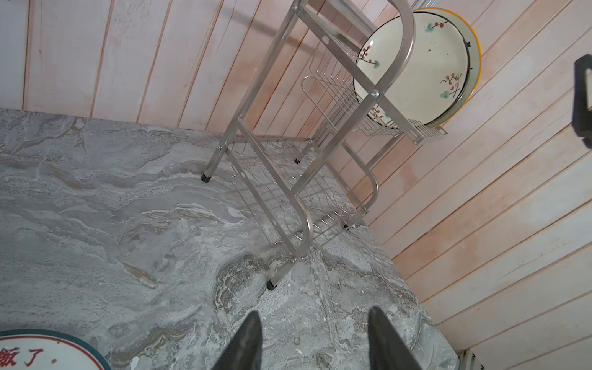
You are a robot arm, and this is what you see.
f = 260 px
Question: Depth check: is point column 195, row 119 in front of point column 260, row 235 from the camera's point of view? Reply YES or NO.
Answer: NO

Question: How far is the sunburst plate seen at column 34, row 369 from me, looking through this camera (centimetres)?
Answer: 25.2 cm

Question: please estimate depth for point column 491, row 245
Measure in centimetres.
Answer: 63.0 cm

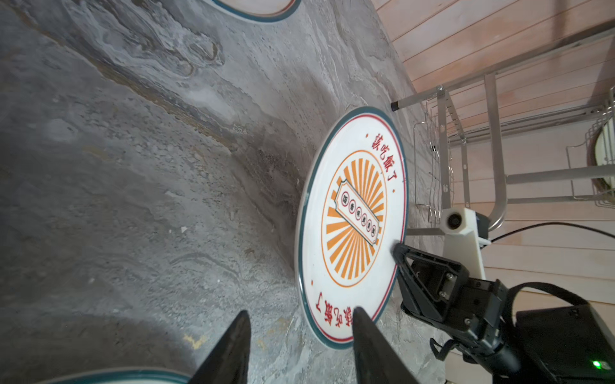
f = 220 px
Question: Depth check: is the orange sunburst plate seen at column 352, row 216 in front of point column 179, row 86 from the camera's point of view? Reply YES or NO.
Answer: NO

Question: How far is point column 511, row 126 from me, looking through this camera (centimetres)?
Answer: 65.4 cm

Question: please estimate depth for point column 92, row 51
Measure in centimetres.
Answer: 10.9 cm

